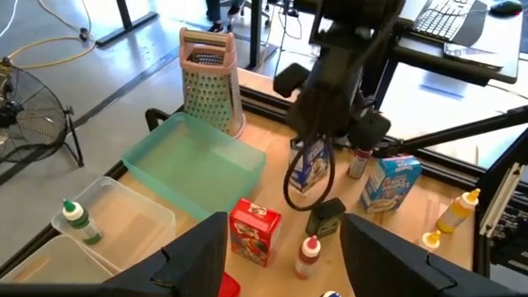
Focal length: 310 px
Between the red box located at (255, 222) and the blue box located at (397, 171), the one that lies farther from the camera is the blue box.
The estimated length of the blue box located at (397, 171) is 137 millimeters.
